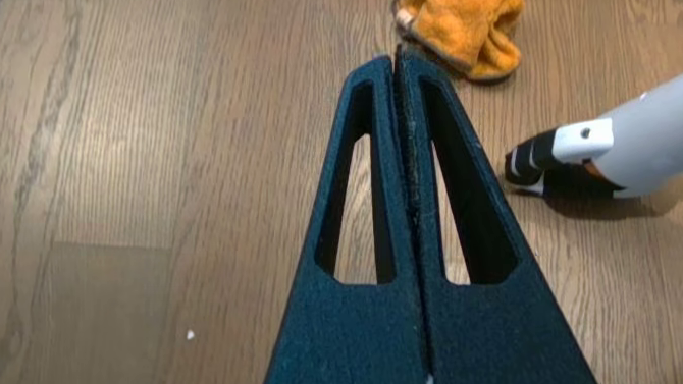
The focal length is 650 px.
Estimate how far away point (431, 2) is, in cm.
74.7
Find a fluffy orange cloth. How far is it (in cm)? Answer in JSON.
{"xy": [459, 10], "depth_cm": 74.0}
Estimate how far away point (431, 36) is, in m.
0.748
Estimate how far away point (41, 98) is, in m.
0.760
